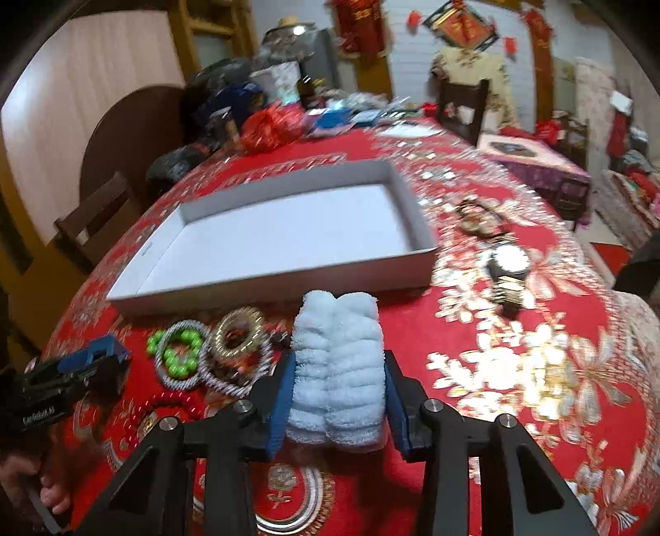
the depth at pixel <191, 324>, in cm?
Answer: approx. 18.2 centimetres
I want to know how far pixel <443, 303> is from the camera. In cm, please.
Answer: approx. 16.7 centimetres
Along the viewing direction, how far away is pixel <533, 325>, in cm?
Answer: approx. 13.6 centimetres
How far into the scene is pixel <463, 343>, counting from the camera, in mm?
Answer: approx. 142 millimetres
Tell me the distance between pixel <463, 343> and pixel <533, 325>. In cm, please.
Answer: approx. 5.9 centimetres
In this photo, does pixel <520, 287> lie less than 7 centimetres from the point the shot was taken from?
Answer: no
